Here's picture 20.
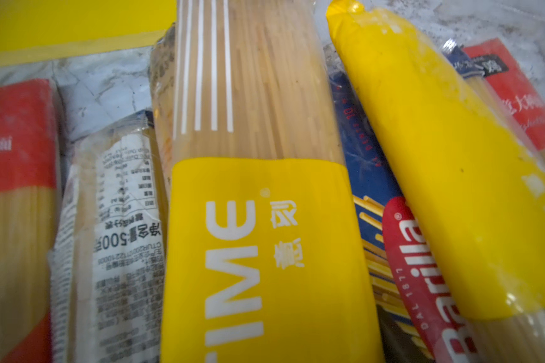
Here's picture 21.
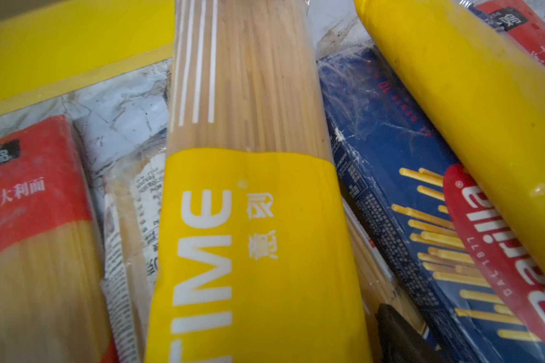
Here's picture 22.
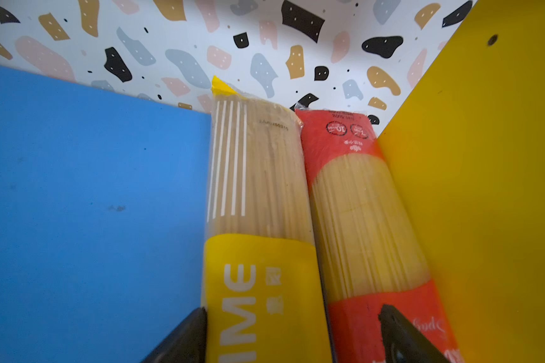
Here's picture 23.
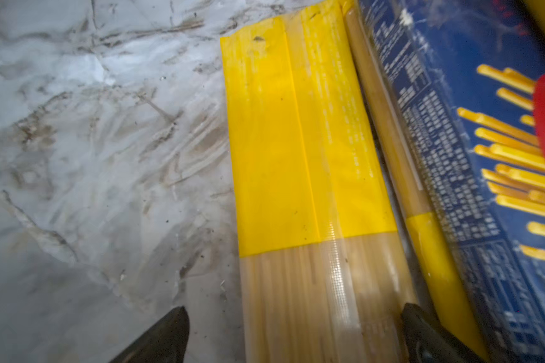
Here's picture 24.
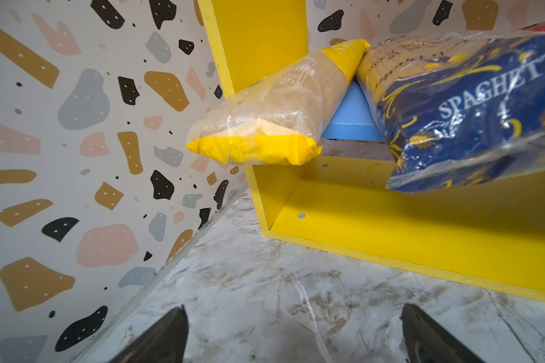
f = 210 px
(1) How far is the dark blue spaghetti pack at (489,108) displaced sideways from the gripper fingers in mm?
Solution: 68 mm to the right
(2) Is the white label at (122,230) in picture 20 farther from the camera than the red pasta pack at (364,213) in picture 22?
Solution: no
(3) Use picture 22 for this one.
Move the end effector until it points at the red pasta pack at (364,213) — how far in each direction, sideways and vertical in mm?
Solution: 52 mm to the right; 8 mm up
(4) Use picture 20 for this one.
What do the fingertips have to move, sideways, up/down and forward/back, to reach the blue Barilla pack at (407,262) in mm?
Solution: 50 mm to the right; 22 mm up; 10 mm forward
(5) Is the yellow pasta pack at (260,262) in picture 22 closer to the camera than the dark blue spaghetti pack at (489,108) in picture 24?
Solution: no
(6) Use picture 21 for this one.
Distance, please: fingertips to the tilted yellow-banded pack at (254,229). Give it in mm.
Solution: approximately 51 mm
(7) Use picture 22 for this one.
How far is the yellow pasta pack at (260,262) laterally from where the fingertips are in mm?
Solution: 19 mm to the left
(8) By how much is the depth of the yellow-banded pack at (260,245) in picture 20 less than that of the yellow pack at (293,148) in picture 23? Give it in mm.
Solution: 41 mm
